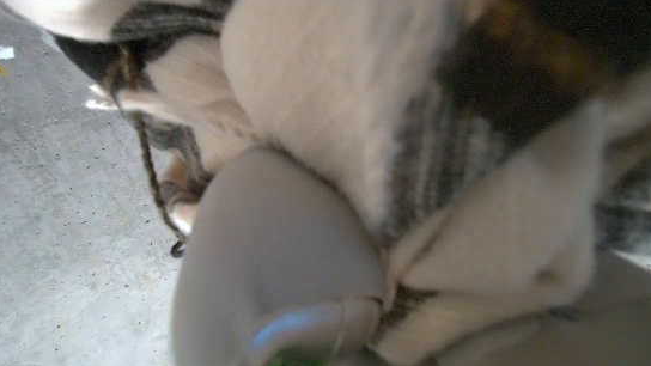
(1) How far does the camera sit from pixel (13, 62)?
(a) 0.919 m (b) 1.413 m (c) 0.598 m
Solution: c
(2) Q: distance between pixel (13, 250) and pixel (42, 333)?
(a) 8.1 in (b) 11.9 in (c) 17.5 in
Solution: a
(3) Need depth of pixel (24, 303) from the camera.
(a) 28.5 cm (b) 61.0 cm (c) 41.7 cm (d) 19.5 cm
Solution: b
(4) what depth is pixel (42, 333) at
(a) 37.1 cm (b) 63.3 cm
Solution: b
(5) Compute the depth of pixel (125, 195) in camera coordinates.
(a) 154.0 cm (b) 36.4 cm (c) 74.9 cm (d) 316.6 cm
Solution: c
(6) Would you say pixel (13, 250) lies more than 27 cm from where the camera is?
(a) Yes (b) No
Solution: a
